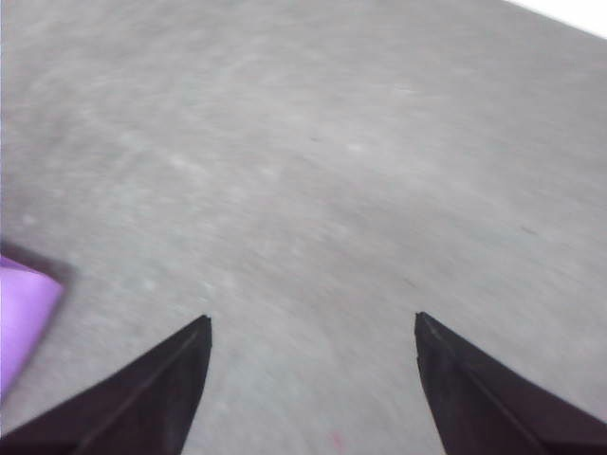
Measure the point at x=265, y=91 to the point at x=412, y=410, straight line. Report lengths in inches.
13.3 inches
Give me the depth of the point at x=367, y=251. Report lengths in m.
0.397 meters
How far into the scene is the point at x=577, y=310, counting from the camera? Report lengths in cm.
39.4 centimeters
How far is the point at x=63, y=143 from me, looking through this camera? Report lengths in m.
0.411 meters
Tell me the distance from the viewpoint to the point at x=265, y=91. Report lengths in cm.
45.5 centimeters
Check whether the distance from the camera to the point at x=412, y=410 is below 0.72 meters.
Yes
